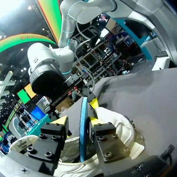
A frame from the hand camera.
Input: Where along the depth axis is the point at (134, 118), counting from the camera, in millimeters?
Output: Its depth is about 173 millimeters.
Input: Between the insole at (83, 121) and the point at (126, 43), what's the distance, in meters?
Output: Roughly 5.268 meters.
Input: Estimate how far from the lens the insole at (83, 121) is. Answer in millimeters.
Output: Estimated at 95 millimeters.
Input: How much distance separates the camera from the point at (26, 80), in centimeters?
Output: 489.1 centimeters.
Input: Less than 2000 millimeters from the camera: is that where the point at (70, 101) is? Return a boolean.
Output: False
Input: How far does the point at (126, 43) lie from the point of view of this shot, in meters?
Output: Around 3.840 meters.
